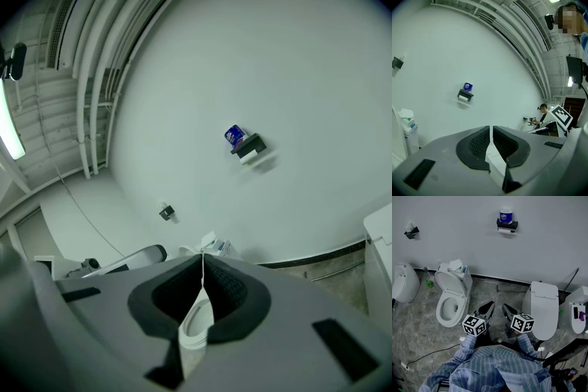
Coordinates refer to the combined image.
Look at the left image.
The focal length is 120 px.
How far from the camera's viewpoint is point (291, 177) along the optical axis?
1.745 feet

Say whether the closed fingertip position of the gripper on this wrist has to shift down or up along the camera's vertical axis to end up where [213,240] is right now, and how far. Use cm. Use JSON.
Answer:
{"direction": "down", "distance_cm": 21.6}

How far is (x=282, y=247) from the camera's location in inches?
29.03

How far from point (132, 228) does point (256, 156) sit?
2.216m

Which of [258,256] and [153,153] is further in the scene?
[153,153]

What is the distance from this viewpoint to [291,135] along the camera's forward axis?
1.451ft

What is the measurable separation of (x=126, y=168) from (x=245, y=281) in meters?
1.901

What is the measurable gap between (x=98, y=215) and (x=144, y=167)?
52.30 inches

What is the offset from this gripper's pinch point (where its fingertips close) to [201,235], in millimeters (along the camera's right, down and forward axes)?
(60, 387, 1144)

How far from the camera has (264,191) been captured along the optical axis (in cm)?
66.6

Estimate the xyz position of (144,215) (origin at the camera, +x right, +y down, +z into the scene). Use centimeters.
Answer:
(-91.3, 34.2, 195.2)

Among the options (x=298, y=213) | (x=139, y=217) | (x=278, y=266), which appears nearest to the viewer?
(x=298, y=213)

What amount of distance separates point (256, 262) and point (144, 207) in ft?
5.627

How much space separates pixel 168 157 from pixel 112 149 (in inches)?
53.28

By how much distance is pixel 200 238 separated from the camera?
1.296m

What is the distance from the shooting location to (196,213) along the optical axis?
1129 mm

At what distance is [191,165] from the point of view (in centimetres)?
90.1

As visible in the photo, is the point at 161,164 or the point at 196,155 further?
the point at 161,164

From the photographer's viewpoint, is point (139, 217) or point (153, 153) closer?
point (153, 153)

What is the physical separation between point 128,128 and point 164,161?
2.278ft

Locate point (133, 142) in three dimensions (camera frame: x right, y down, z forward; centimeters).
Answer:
(-75.3, -63.5, 121.9)

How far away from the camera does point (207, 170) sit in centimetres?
84.5

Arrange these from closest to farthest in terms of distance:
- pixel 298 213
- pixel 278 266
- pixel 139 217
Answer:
pixel 298 213, pixel 278 266, pixel 139 217

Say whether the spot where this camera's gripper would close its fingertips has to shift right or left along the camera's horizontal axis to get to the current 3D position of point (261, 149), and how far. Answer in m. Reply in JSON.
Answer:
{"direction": "right", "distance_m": 0.353}

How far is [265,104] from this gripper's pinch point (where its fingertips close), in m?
0.722

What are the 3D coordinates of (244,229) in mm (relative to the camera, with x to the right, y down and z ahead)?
(399, 276, 885)

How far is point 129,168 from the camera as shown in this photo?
151.8 cm
